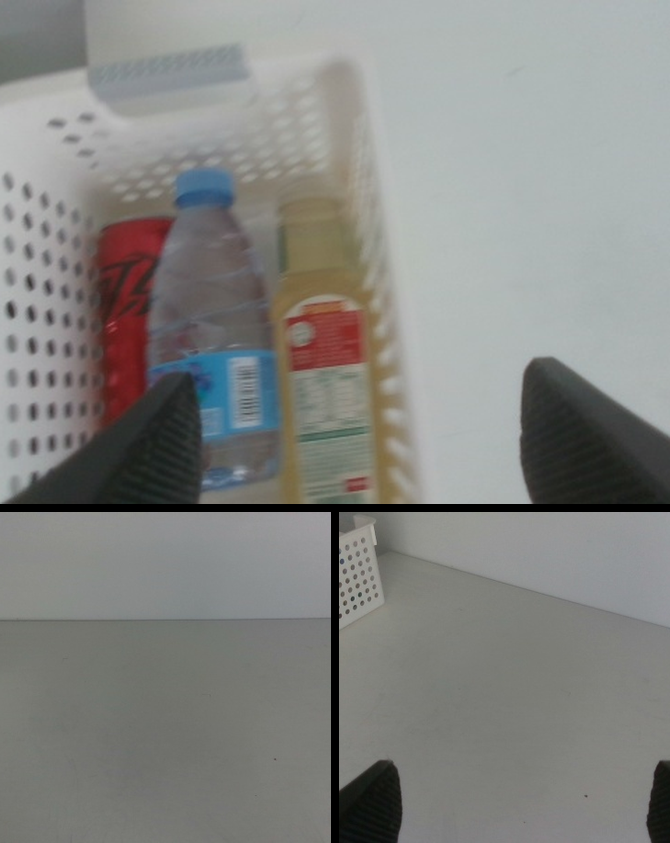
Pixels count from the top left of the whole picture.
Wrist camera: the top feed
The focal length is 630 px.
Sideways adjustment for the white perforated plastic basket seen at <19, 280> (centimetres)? 15.9 to the left
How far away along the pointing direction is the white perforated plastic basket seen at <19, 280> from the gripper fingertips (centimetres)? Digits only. 17.8
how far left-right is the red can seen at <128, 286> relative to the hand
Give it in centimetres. 12.9 to the left
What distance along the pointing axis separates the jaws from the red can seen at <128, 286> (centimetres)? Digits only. 23.5
